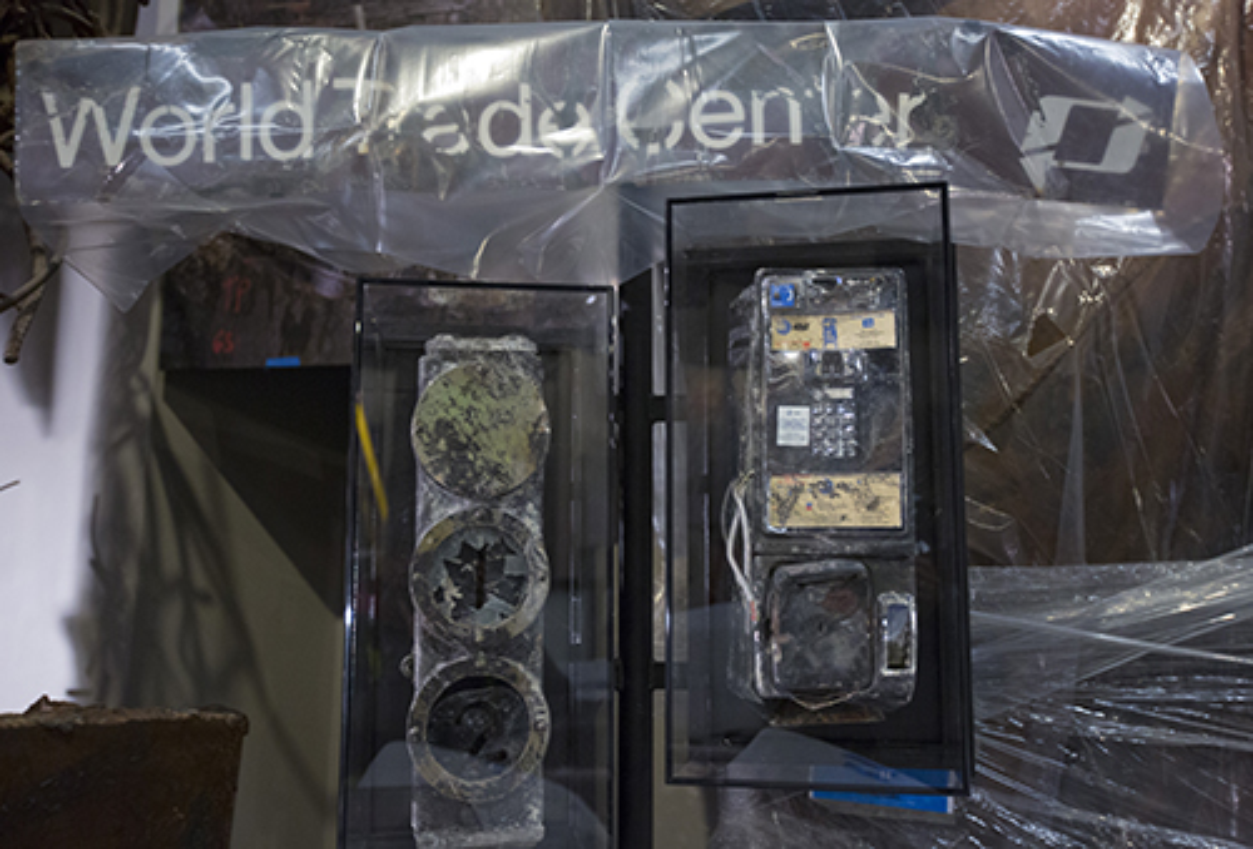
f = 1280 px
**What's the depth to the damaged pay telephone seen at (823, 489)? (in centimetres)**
152.9 centimetres

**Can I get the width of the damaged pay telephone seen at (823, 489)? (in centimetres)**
21.7 centimetres

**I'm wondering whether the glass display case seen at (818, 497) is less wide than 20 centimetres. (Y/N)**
N

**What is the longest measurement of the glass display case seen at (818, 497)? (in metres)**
0.719 metres

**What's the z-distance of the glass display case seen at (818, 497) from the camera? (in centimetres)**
152.7 centimetres

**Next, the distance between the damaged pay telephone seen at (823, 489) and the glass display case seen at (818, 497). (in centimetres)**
1.1 centimetres

